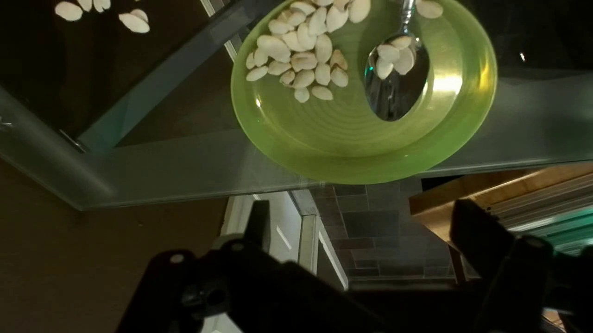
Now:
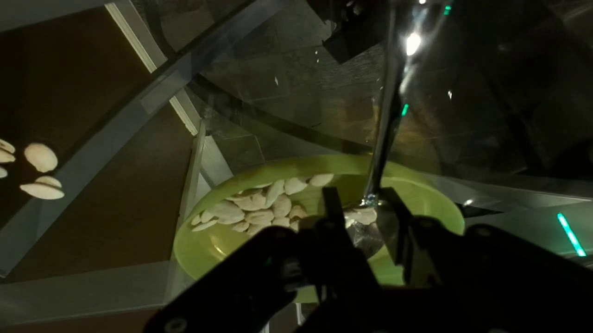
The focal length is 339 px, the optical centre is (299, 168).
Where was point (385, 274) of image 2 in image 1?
[422, 155]
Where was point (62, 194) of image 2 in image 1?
[148, 28]
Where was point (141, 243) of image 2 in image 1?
[205, 107]
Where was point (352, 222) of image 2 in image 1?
[390, 68]
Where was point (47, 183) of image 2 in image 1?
[138, 15]
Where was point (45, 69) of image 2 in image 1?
out of view
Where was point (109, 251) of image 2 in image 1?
[178, 115]
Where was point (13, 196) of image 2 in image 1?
[112, 37]
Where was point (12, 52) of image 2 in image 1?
out of view
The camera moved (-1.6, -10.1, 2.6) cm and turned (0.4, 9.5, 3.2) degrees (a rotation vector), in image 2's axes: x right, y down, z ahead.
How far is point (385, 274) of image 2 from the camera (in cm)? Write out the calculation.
Match in image 1: (422, 155)
Lens distortion: small
Corrected for the turn = (422, 155) rotated by (-0.4, -9.5, -3.2) degrees = (361, 153)
Parallax in y = 153 - 274 = -121 px
Pixels from centre = 153 - 168 = -15 px
Depth = (focal length * move down - pixels from centre * move ahead) / parallax = (339 * (-10.1) - (-15) * 2.6) / (-121) = (-3423.9 - (-39)) / (-121) = -3384.9 / (-121) = 28.0 cm
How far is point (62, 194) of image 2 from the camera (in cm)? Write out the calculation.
Match in image 1: (148, 28)
Lens distortion: small
Corrected for the turn = (148, 28) rotated by (-0.4, -9.5, -3.2) degrees = (67, 28)
Parallax in y = 28 - 194 = -166 px
Pixels from centre = 28 - 168 = -140 px
Depth = (focal length * move down - pixels from centre * move ahead) / parallax = (339 * (-10.1) - (-140) * 2.6) / (-166) = (-3423.9 - (-364)) / (-166) = -3059.9 / (-166) = 18.4 cm
